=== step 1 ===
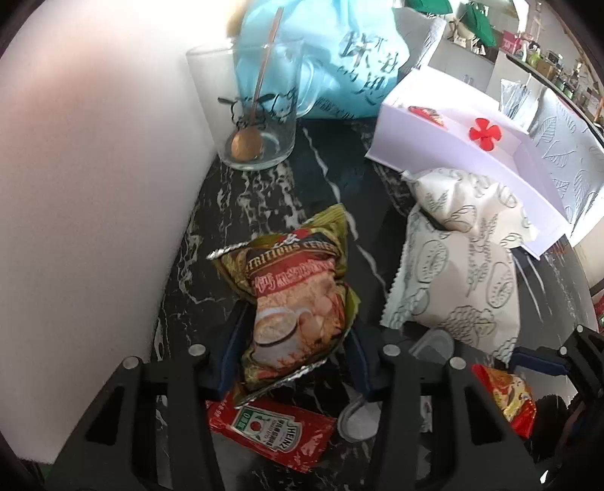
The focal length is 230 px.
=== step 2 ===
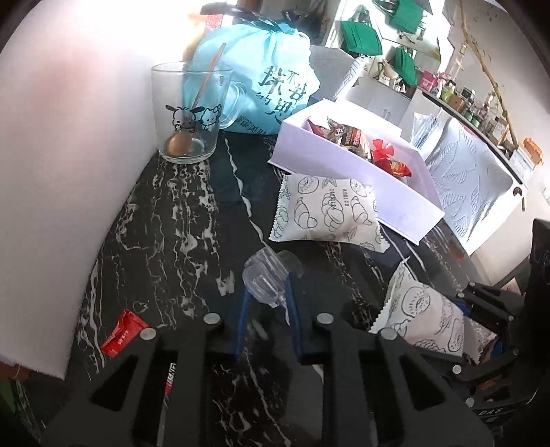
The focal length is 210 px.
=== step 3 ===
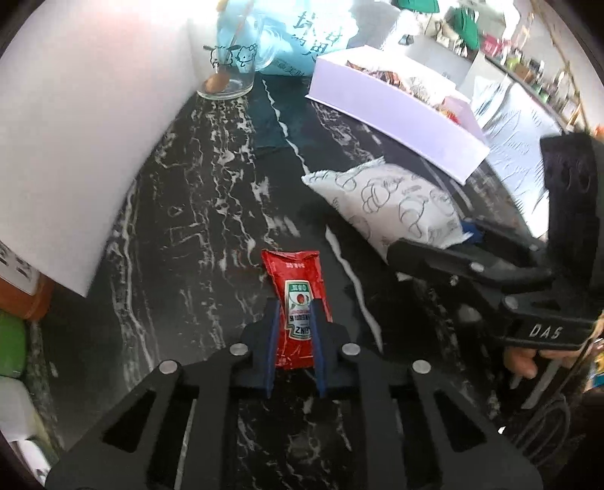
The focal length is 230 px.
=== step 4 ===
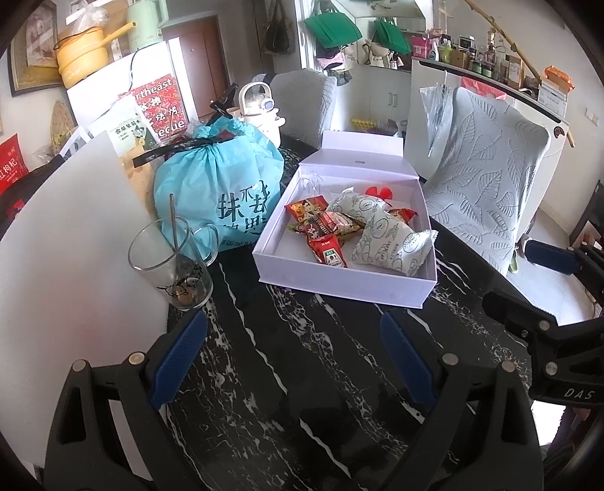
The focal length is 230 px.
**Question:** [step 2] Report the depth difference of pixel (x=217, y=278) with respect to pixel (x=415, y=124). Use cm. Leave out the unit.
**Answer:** -104.7

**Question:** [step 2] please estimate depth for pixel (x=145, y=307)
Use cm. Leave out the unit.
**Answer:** 11.9

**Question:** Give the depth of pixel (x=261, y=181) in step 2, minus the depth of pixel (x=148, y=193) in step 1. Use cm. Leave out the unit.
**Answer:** 11.6

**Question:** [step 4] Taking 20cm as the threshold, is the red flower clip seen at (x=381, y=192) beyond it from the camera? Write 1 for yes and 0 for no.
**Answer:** 1

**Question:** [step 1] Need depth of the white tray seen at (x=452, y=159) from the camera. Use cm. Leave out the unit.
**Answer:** 14.9

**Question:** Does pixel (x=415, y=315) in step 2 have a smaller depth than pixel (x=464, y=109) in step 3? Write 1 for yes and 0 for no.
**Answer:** 1

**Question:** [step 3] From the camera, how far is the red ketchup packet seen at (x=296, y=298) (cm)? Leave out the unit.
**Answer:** 12.5

